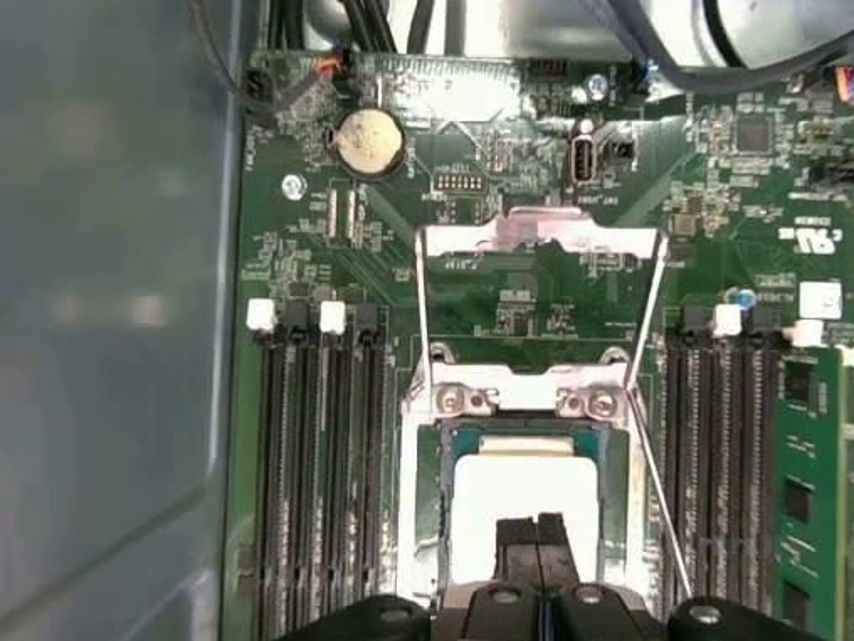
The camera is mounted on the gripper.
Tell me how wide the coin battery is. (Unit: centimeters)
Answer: 2.3 centimetres
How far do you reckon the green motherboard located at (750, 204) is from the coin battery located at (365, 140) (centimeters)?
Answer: 12.4 centimetres
